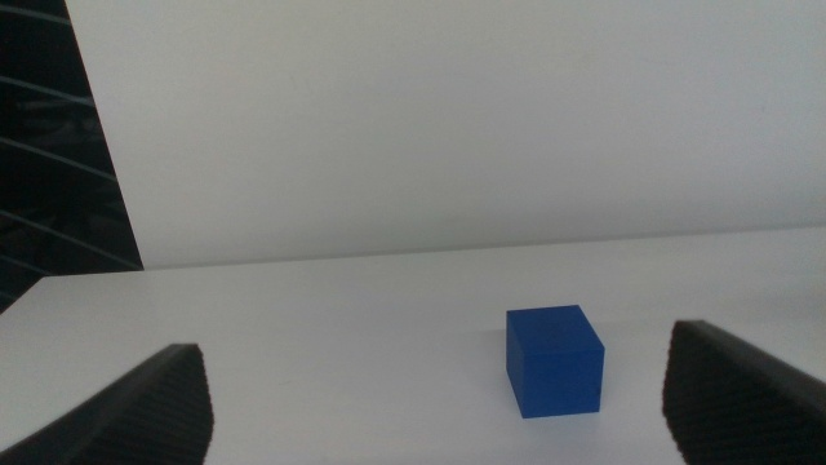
Query: How far should the hand move laterally to line up with the blue cube?
[1] right 0.083 metres
[2] left 0.083 metres
Result: 1
Query: After a 0.4 metres push forward along its pointing axis, is the end effector still shy of the blue cube?
[1] No
[2] Yes
Result: 1
